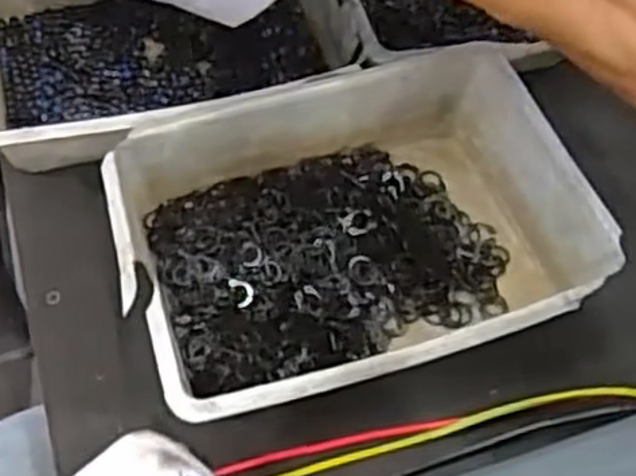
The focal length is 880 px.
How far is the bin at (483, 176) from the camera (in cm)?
40.5
